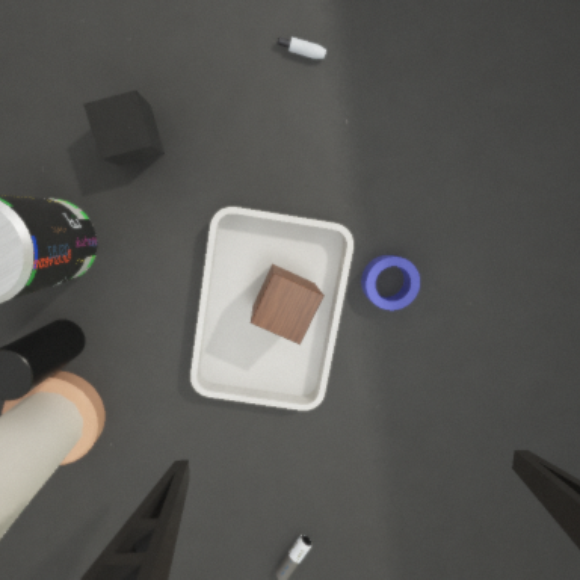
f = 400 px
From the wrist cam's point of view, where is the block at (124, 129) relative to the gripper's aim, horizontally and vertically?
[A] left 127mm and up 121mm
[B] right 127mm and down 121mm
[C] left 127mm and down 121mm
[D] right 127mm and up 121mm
A

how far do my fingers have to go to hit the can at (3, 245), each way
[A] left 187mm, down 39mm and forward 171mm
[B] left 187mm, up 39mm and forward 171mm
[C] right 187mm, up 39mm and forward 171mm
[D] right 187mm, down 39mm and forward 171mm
B

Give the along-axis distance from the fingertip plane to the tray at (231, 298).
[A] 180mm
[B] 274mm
B

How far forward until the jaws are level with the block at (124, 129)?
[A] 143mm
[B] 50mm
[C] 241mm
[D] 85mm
C

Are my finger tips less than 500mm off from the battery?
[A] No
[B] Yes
B

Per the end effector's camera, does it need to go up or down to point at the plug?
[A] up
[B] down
A

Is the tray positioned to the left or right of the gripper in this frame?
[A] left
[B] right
A

